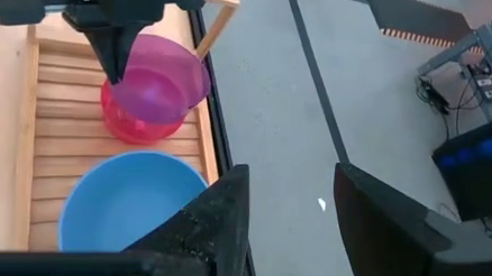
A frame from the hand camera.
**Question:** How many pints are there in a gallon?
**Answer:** 8 pints

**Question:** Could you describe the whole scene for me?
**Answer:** Colourful bowls sit on a slatted wooden rack at the left, with a dark gripper reaching in from above. Dark gripper fingers also show along the bottom edge. To the right is a grey floor with a dark line across it, and some dark equipment with cables.

**Question:** What forward advance puts the fingertips level with the red bowl at (x=128, y=121) (cm)? Tell me briefly.
**Answer:** 34.2 cm.

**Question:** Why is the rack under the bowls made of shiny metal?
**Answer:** It isn't metal; it looks like wood.

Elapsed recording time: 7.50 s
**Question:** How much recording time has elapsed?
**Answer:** 7.50 s

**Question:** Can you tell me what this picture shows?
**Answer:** A robot's wrist camera looks down at colourful bowls on a slatted wooden rack, with a grey floor beside it.

**Question:** Side offset from my fingertips to the red bowl at (x=128, y=121) (cm)? Tell me briefly.
**Answer:** About 17.6 cm left.

